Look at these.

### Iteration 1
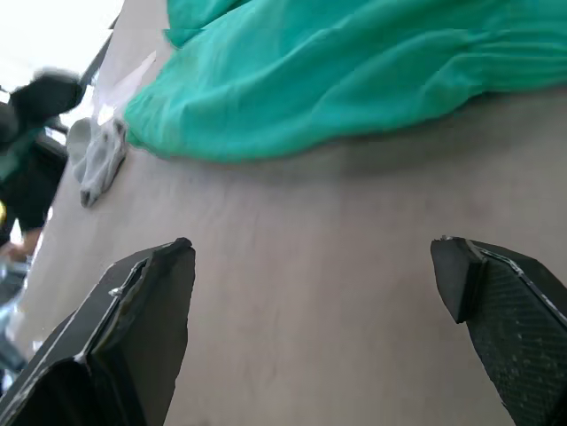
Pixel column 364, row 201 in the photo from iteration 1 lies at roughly 14.7 cm from the camera.

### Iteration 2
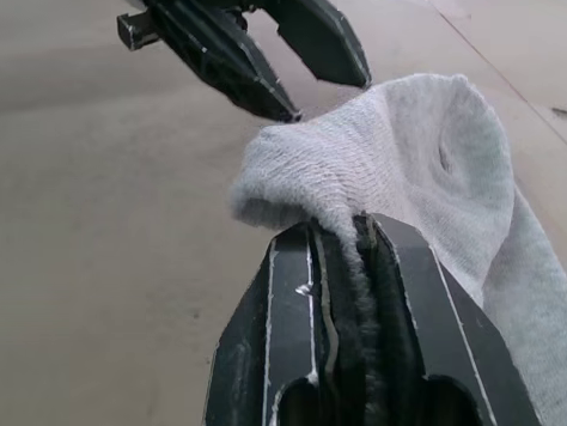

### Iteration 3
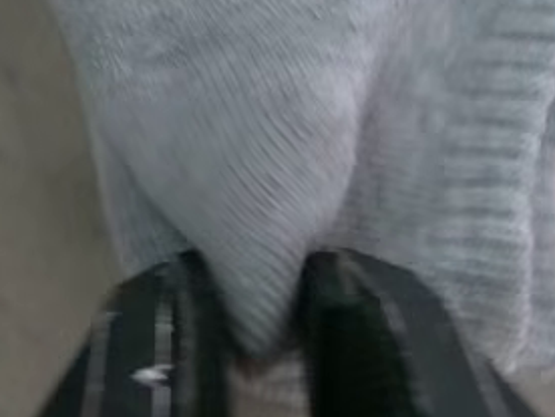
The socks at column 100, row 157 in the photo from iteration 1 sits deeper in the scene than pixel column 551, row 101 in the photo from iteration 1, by 32.7 cm.
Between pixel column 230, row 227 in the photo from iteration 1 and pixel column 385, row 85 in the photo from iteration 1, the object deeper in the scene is pixel column 230, row 227 in the photo from iteration 1.
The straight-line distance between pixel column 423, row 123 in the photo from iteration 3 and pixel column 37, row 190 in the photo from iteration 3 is 5.3 cm.
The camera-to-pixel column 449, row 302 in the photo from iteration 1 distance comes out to 8.8 cm.
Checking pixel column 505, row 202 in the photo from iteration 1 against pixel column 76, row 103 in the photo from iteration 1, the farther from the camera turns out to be pixel column 76, row 103 in the photo from iteration 1.
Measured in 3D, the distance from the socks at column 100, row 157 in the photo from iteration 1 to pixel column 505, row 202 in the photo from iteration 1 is 45.0 cm.
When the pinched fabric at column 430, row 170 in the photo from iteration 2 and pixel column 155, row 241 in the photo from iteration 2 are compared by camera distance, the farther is pixel column 155, row 241 in the photo from iteration 2.
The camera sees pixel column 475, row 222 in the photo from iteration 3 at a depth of 10.7 cm.
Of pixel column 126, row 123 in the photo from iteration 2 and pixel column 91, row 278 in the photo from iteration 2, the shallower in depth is pixel column 91, row 278 in the photo from iteration 2.
